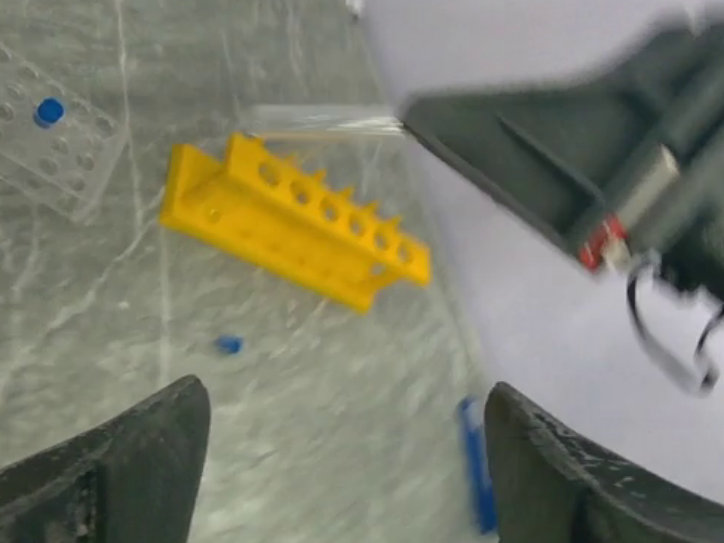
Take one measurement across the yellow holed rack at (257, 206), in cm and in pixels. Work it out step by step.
Actual size ~ 24.8 cm
Edges: (171, 165), (429, 278)
Apparent size = sqrt((429 - 171)**2 + (278 - 165)**2) = 282 px
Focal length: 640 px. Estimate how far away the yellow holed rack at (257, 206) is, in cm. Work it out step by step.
Distance from the camera = focal length * actual size / apparent size = 640 * 24.8 / 282 = 56.3 cm
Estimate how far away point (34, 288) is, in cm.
42.5
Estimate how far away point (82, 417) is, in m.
0.424
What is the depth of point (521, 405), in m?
0.121
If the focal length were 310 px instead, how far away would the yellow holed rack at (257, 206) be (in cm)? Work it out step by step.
Distance from the camera = focal length * actual size / apparent size = 310 * 24.8 / 282 = 27.3 cm
